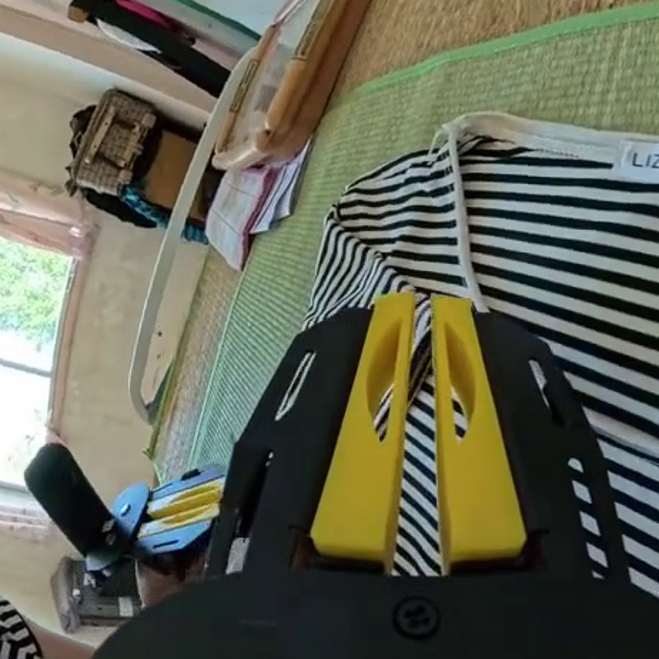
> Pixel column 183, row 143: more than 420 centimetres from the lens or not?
No
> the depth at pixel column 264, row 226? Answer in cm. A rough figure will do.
It's roughly 54 centimetres from the lens.
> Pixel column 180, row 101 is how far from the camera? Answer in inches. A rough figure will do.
That's 66 inches.
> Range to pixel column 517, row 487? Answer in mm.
Pixel column 517, row 487 sits about 64 millimetres away.
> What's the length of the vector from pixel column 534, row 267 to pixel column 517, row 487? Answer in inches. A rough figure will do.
I'd say 6 inches.
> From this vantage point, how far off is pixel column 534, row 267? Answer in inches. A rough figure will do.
Maybe 7 inches.
